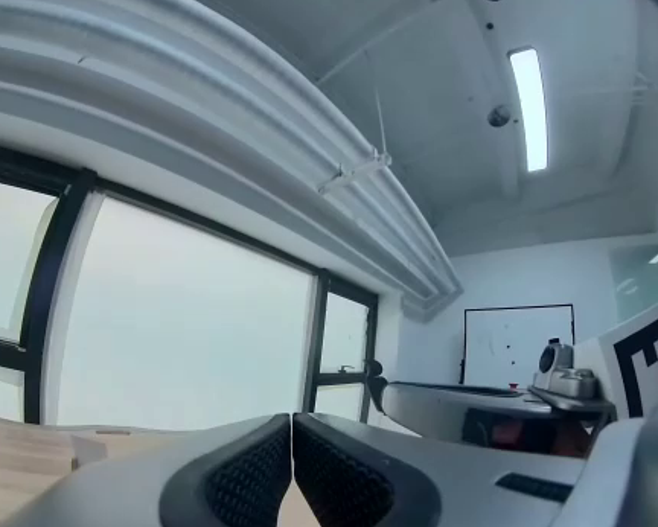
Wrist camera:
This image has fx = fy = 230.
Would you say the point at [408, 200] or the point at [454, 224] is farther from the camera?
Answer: The point at [454, 224], I'd say.
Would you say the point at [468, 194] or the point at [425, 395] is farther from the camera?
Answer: The point at [468, 194], I'd say.
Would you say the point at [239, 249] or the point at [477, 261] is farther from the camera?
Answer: The point at [477, 261], I'd say.
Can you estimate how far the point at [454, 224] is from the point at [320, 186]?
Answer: My estimate is 9.2 feet.
